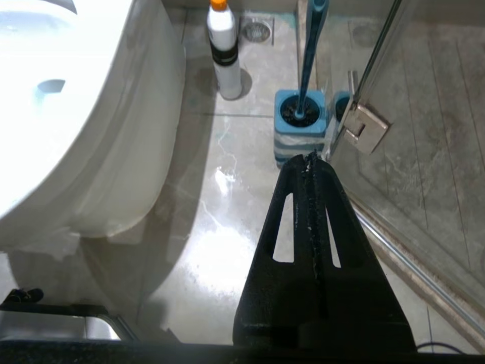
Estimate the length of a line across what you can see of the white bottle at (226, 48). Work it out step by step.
Physical span ~ 5.4 cm
Opposite edges: (212, 51), (237, 47)
Span in the image = sqrt((237 - 212)**2 + (51 - 47)**2) = 25 px
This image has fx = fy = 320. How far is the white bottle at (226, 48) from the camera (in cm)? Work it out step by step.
Distance from the camera = focal length * physical span / span in the image = 320 * 5.4 / 25 = 69.1 cm
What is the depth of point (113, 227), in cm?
67.8
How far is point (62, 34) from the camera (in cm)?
50.9
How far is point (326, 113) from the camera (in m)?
0.63
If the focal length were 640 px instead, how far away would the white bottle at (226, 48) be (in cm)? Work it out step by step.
Distance from the camera = focal length * physical span / span in the image = 640 * 5.4 / 25 = 138.2 cm
